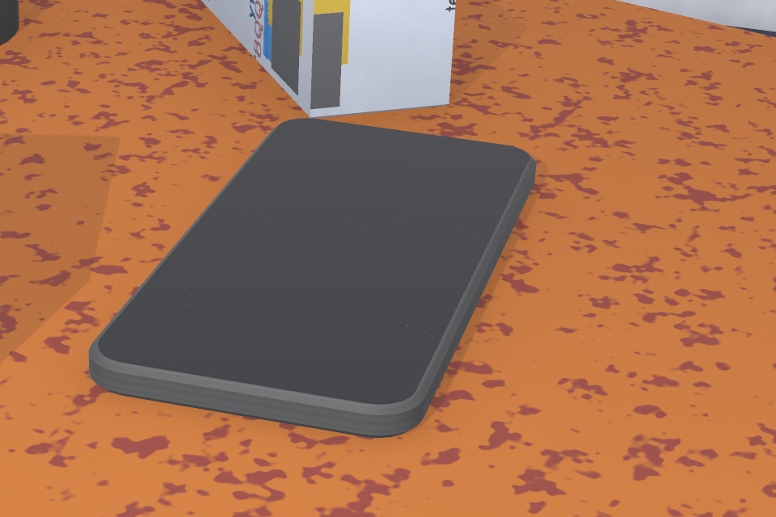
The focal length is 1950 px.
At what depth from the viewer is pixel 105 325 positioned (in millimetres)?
455

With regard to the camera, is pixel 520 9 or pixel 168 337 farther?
pixel 520 9

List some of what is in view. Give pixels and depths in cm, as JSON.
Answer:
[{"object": "phone", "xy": [322, 279], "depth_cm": 46.3}]

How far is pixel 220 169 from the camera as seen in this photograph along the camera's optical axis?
0.54 metres

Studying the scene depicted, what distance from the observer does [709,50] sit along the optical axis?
2.144 ft

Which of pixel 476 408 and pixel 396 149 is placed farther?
pixel 396 149

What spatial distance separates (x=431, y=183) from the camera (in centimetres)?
51.8

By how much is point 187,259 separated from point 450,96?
157 mm

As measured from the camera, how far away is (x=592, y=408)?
430 millimetres

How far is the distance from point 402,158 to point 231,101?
3.09 inches

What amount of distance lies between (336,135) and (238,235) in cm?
7.3

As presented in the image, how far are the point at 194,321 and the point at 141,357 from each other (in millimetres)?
21

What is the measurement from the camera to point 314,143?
0.54 m

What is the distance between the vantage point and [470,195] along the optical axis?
513 millimetres

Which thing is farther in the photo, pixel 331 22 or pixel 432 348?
pixel 331 22

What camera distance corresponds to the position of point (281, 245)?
1.573 feet

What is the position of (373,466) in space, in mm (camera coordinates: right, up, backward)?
(-3, -43, -404)

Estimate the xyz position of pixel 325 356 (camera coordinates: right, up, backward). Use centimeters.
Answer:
(-1.4, -2.2, -42.9)
